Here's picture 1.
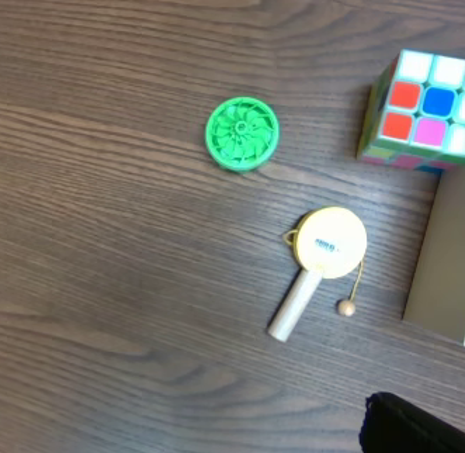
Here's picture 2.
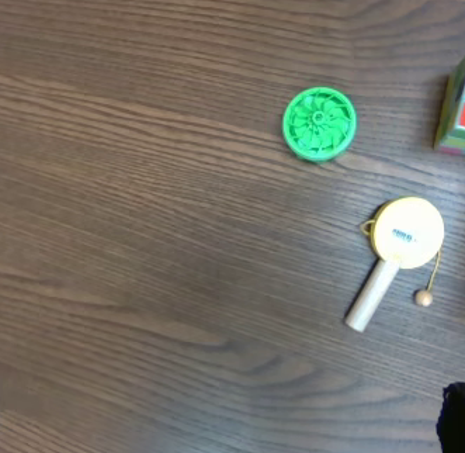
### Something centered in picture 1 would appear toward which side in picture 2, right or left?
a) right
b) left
a

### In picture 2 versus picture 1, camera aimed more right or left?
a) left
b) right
a

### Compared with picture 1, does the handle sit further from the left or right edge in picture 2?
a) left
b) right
a

